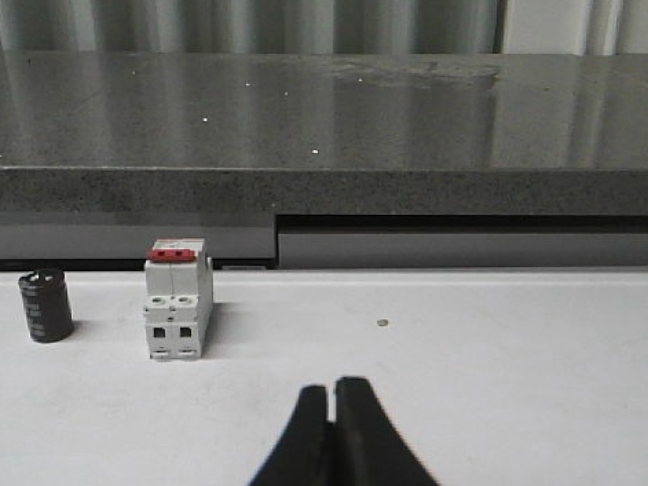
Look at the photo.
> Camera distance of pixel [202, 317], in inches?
~18.9 inches
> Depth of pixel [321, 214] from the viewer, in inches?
~22.1 inches
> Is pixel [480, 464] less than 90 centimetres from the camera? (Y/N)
Y
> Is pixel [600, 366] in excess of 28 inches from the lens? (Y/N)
N
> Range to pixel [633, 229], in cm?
~58.5 centimetres
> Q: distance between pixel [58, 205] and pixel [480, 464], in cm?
~38.3 centimetres
